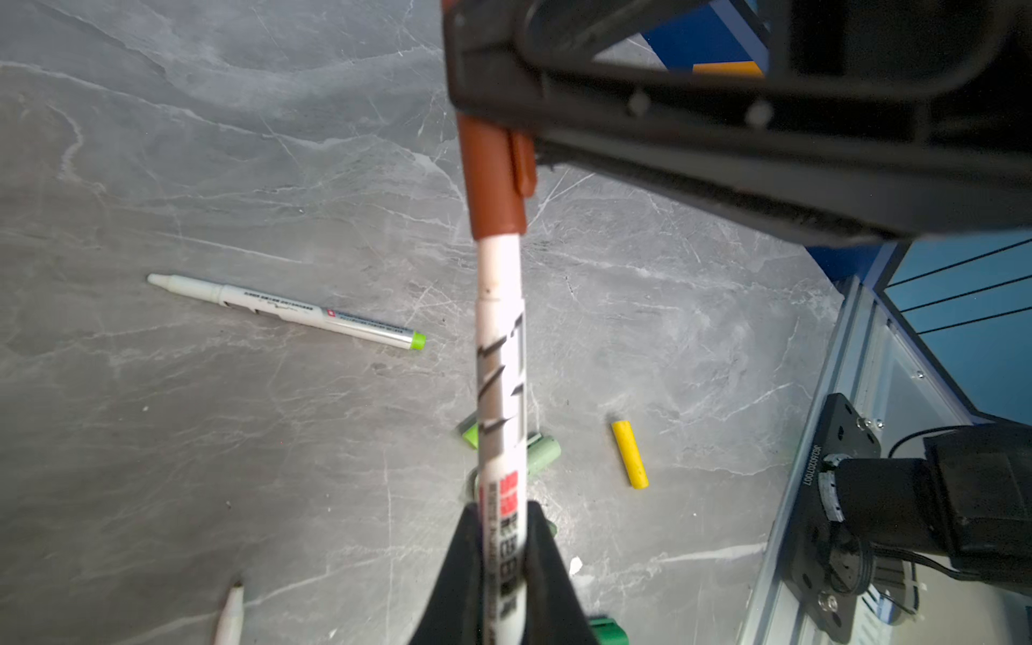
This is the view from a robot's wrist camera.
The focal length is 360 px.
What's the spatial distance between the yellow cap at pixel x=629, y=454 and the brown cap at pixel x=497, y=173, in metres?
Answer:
It comes to 0.22 m.
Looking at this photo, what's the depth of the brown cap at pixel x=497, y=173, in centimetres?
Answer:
7 cm.
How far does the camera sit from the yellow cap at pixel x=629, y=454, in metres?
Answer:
Approximately 0.24 m.
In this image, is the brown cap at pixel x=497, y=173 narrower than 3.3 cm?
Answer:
Yes
